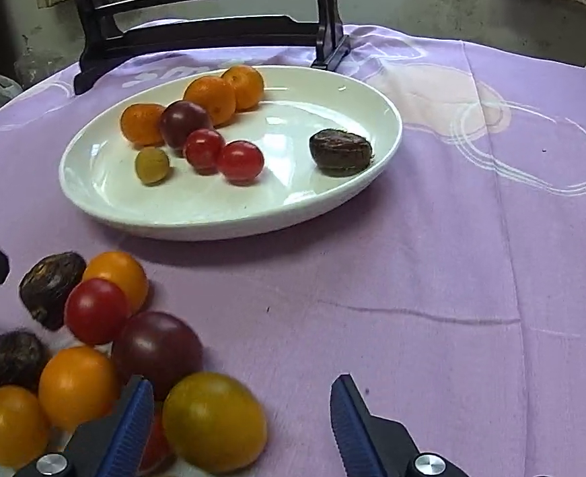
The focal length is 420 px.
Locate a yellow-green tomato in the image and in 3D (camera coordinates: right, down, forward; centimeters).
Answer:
[214,422], at (-2.5, 6.2, 12.8)

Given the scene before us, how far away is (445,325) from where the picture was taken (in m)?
0.192

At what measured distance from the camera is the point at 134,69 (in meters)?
0.536

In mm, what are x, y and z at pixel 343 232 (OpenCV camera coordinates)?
(30, -4, 246)

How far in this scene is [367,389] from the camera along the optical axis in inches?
6.69

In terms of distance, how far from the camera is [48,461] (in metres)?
0.065

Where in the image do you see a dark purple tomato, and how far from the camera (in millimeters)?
[157, 352], 151 millimeters

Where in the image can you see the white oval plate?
(106, 197)

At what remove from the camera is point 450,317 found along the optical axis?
0.642ft

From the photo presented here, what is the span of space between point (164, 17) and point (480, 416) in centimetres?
130.8

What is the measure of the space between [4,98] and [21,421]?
126.4cm

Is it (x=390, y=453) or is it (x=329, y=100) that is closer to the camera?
(x=390, y=453)

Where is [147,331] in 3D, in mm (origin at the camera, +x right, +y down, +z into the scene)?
(-58, 37, 155)

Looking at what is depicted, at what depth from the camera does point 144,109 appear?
312 millimetres

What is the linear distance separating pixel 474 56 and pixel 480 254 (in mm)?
353

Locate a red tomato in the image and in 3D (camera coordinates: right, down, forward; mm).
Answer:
(97, 310), at (-82, 29, 159)

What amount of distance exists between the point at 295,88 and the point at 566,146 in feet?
0.839

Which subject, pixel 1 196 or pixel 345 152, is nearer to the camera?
pixel 345 152

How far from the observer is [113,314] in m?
0.161

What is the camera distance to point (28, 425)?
13.3 cm

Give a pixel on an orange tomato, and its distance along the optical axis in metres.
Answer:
(77, 385), 0.141 metres
